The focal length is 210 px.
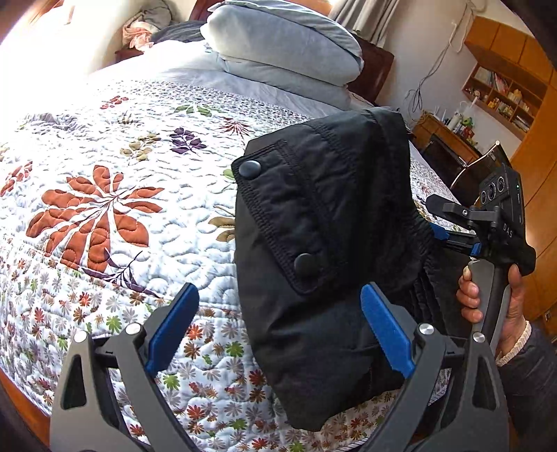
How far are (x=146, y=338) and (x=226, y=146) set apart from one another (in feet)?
1.11

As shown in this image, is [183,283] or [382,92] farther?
[382,92]

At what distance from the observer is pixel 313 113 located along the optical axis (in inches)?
27.40

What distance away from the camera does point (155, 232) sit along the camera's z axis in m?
0.19

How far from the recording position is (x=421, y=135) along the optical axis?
1847 millimetres

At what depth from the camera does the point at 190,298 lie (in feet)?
0.33

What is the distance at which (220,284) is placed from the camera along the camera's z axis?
0.18 m

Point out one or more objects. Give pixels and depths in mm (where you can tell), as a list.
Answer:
- flowered quilt (104, 174): 198 mm
- black pants (313, 225)

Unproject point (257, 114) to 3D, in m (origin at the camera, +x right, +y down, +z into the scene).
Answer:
(-0.058, -0.306, 0.511)

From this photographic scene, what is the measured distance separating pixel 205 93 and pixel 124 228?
0.52 meters

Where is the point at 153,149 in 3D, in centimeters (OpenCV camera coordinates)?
(-19.2, -12.1, 26.7)

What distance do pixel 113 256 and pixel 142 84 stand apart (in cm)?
58.8

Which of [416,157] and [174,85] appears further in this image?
[416,157]

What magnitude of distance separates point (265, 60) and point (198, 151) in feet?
2.22

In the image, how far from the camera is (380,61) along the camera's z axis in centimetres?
132.9

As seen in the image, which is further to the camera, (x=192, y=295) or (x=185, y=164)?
(x=185, y=164)

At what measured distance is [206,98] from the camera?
47.5 centimetres

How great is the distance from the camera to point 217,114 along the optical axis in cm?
42.0
